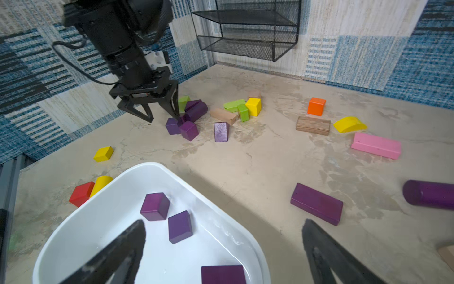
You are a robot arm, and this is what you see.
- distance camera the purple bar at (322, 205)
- 21.4 cm
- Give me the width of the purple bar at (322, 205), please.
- 3.1 cm
